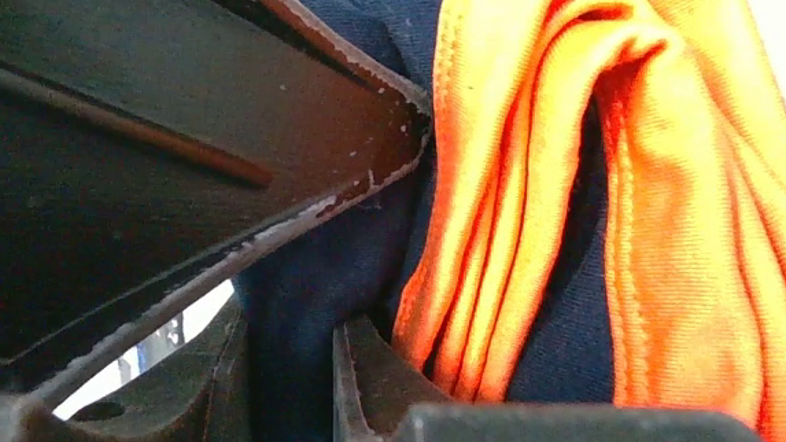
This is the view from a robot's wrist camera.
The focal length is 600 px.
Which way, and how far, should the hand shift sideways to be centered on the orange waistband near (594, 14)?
Maybe 2 inches right.
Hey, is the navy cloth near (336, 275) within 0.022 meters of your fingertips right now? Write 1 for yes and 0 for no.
0
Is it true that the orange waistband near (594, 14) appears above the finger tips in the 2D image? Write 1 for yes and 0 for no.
1.
